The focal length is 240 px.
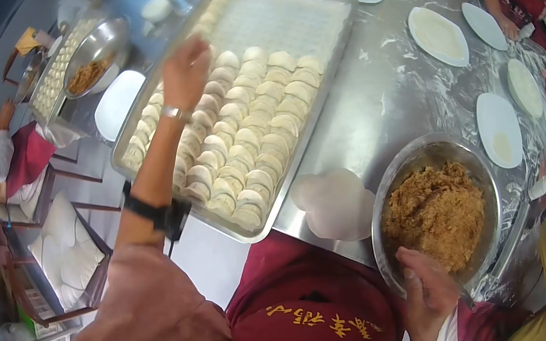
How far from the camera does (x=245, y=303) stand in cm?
36.9

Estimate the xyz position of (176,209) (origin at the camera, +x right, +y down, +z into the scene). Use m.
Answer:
(-0.142, 0.057, 0.331)

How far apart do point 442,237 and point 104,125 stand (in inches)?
30.38

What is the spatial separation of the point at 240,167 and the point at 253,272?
0.752ft

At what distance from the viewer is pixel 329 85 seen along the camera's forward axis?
40.9 centimetres

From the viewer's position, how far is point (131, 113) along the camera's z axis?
18.03 inches

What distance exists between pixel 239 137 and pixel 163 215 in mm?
212

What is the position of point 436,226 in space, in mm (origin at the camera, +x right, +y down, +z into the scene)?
(250, 84, 293)

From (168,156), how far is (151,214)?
0.081 meters

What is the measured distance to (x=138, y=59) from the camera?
0.525 m

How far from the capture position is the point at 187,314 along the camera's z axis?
0.191 metres

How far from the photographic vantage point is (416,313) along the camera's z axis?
20.2 cm

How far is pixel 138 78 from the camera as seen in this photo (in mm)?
527

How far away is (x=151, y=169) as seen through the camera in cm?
27.8

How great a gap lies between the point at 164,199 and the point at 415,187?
394 millimetres

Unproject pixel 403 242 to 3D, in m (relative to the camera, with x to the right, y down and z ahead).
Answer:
(0.230, 0.125, 0.362)

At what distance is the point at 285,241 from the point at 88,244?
2.273ft

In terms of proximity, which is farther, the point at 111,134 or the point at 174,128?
the point at 111,134

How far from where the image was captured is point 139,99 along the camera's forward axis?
465mm

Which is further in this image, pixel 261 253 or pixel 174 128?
pixel 261 253
